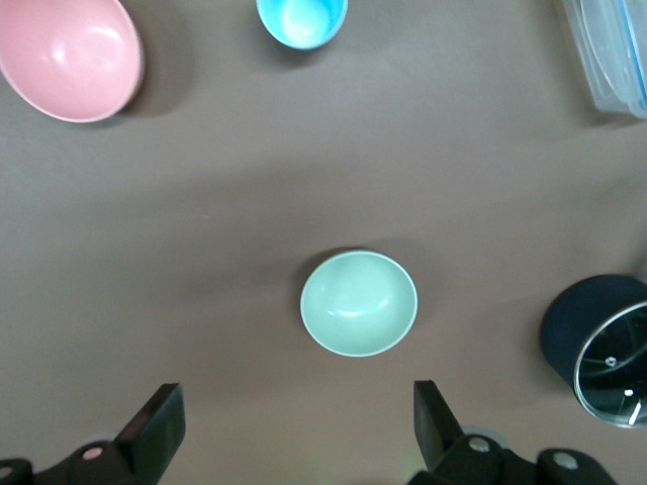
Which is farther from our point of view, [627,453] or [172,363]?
[627,453]

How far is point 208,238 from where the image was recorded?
479 mm

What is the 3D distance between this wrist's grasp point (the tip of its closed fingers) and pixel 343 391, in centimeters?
42.0

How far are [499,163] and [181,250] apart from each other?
1.297 ft

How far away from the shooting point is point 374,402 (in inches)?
22.10

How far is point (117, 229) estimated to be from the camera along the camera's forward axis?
1.556ft

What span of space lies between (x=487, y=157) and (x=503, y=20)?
0.140m

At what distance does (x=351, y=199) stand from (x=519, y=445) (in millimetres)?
463

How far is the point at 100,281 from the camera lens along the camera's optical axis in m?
0.496

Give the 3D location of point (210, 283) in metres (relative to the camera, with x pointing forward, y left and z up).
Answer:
(0.499, 0.147, -0.050)

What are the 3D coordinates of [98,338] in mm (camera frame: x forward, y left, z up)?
(523, 307, -128)

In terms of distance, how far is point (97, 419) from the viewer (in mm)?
567

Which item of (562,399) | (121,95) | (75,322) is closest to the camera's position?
(121,95)

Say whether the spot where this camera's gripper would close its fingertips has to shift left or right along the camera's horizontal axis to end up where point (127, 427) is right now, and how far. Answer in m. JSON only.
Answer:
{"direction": "left", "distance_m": 0.049}

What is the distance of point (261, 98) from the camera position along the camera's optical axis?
427 millimetres

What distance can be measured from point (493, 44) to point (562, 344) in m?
0.358

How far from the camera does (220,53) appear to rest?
41.3cm

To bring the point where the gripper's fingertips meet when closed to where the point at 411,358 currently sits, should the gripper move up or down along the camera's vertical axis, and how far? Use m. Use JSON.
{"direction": "down", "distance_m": 0.098}

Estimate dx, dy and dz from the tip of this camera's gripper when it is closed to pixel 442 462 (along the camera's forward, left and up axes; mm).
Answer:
(-65, -40, 4)

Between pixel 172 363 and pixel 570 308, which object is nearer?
pixel 570 308

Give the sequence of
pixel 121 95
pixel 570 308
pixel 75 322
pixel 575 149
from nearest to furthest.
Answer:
1. pixel 121 95
2. pixel 575 149
3. pixel 570 308
4. pixel 75 322

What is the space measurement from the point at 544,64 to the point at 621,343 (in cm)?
33.5

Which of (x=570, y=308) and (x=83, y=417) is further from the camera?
(x=83, y=417)

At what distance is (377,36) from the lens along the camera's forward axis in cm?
40.9

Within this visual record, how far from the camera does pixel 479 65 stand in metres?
0.418

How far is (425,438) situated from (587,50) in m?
0.440

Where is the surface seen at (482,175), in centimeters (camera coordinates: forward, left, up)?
(45.7, -18.3, 8.1)
